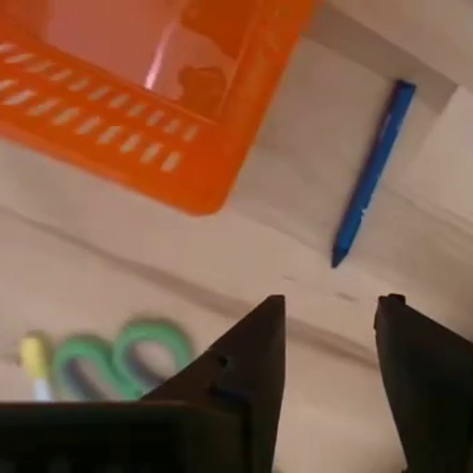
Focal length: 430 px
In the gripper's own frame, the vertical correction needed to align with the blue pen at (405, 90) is 0.052 m up.
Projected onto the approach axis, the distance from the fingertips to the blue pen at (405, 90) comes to 0.082 m.
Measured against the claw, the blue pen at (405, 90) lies right.
